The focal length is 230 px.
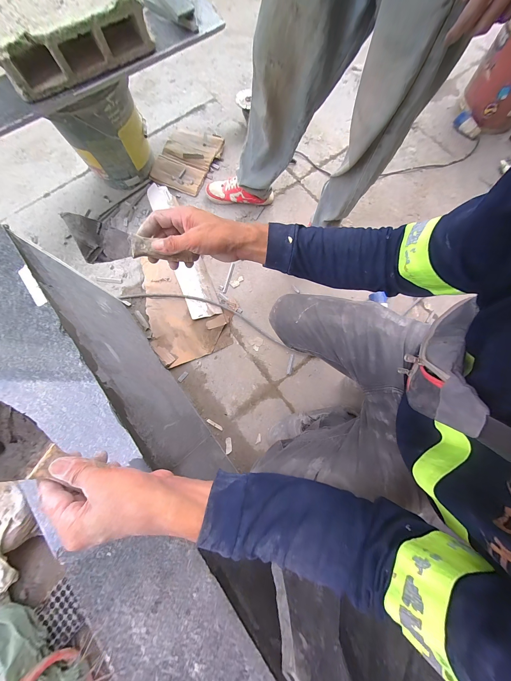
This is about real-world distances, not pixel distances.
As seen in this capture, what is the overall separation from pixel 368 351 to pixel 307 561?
1.170 feet

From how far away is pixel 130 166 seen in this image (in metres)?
0.93

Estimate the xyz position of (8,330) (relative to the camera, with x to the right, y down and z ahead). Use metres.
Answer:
(-0.443, -0.017, 0.417)

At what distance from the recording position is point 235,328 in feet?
2.76

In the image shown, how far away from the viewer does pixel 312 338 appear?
54.0 cm

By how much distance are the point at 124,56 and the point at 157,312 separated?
761mm

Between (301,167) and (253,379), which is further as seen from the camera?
(301,167)

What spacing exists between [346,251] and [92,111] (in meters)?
0.94

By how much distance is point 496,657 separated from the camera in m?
0.15

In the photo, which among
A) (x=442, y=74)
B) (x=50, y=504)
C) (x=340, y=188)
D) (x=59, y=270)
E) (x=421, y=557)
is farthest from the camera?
(x=340, y=188)

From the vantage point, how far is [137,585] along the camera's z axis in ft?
1.08

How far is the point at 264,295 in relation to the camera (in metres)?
0.87

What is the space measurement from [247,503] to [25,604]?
3.998 feet

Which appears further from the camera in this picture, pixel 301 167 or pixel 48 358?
pixel 301 167

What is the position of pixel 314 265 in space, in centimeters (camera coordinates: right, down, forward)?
(9.2, -11.7, 36.3)

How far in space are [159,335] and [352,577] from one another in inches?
30.99

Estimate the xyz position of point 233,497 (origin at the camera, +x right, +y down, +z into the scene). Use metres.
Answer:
(-0.024, 0.173, 0.256)

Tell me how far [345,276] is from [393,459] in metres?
0.31

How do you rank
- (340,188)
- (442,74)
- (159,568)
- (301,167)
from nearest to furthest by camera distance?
(159,568) → (442,74) → (340,188) → (301,167)

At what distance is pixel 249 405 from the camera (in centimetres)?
77.6

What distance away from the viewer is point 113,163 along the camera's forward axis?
0.90 meters

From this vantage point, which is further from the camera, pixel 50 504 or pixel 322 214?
pixel 322 214

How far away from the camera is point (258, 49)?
0.47 metres
